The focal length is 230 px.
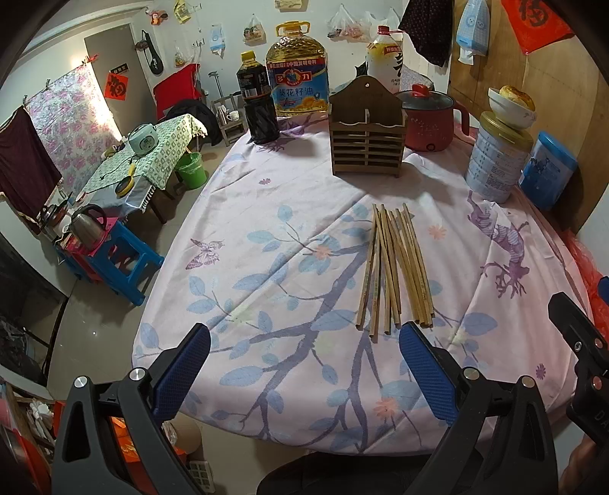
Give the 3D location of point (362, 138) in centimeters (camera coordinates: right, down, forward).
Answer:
(10.4, -22.2, 38.4)

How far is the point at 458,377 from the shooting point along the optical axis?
6.5 centimetres

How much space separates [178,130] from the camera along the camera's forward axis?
1431 millimetres

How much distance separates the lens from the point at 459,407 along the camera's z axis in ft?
0.179

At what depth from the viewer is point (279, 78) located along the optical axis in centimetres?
49.3

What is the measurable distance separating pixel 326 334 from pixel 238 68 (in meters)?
2.870

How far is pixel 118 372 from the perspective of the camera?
0.947m

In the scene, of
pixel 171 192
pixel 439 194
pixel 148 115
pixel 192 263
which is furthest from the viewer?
pixel 148 115

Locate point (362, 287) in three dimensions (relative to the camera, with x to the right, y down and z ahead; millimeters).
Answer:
(78, 39, 313)

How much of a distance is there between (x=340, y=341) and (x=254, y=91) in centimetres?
56.8

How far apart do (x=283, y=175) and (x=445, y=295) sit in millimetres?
387

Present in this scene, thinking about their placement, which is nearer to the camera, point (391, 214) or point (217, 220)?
point (391, 214)

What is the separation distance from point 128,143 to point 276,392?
7.813ft

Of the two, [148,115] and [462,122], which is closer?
[462,122]

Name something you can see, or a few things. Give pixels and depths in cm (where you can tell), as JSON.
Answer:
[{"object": "big oil jug", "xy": [299, 76], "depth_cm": 47.9}, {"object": "dark sauce bottle", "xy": [257, 103], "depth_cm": 48.6}, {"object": "side table", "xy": [152, 152], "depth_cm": 128.0}, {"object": "kettle", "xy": [89, 229]}, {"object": "red electric pot", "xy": [428, 118], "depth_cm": 39.7}, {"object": "pink flowered tablecloth", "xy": [289, 236], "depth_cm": 37.6}]

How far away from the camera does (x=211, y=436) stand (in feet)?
2.547

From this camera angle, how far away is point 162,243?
1472mm

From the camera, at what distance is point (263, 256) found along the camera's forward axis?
359 mm
